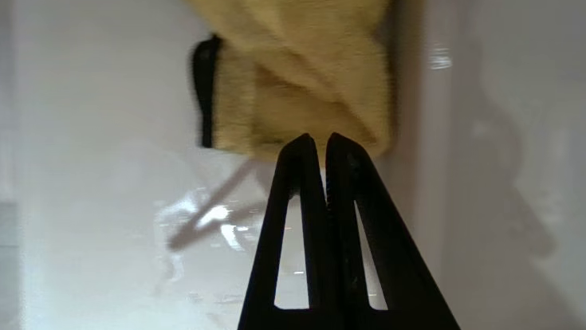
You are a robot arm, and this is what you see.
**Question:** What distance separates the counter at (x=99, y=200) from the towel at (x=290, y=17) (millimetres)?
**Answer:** 159 mm

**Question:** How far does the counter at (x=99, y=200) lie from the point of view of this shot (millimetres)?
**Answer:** 310 mm

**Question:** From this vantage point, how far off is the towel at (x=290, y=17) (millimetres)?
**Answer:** 256 mm

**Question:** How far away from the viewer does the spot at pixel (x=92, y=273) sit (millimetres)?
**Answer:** 311 mm

